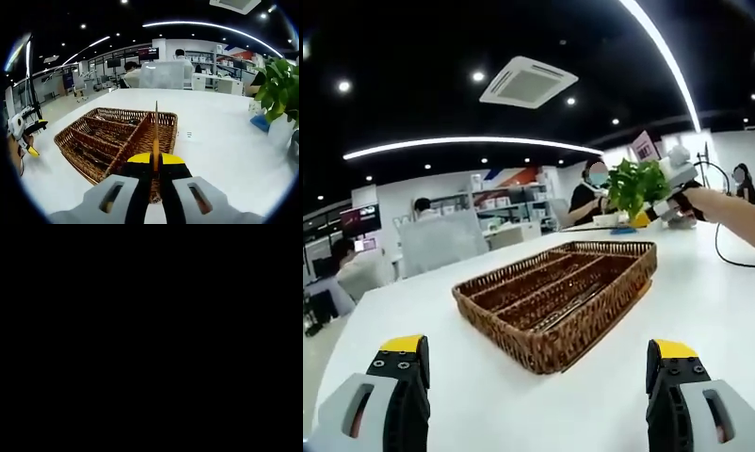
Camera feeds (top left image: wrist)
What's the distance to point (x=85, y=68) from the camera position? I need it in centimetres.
459.5 centimetres

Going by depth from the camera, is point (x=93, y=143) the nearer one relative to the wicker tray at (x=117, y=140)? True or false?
true

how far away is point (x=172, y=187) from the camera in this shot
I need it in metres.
0.053 metres

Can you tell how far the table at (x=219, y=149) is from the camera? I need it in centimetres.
21.6 centimetres

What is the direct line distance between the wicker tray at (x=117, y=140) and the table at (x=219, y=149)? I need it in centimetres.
29.4 centimetres

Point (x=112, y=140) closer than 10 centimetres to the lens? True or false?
false

